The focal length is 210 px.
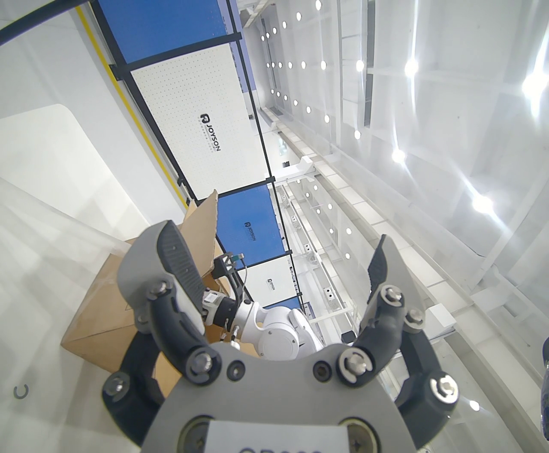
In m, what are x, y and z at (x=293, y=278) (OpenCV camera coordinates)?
(0.268, 1.034, 4.119)

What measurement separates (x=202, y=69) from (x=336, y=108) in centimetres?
533.1

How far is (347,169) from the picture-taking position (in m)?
6.782

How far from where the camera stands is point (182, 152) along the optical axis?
2267 millimetres

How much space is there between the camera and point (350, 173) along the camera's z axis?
6735mm

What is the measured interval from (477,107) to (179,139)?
15.089 ft

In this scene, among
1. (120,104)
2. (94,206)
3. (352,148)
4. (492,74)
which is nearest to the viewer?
(94,206)

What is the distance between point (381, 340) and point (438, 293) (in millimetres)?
6119

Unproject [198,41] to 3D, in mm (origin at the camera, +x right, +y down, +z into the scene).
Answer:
(-737, -1661, 1740)

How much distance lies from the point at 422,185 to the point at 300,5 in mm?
6414

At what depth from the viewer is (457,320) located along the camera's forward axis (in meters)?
4.333

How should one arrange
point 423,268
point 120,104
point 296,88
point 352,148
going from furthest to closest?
point 296,88 → point 352,148 → point 423,268 → point 120,104

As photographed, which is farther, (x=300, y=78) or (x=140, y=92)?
(x=300, y=78)

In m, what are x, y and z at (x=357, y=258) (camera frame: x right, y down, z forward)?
(2.512, 1.017, 6.643)

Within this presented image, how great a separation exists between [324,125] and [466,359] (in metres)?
7.651

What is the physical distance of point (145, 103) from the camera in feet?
6.292

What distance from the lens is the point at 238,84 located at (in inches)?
79.35

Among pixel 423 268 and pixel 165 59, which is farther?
pixel 423 268

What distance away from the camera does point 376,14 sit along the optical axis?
13.175 ft

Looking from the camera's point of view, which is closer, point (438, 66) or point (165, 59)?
point (165, 59)

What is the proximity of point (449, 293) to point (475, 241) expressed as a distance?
1.442 metres

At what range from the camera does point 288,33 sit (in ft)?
22.367

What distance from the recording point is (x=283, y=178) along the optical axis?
285.47 inches
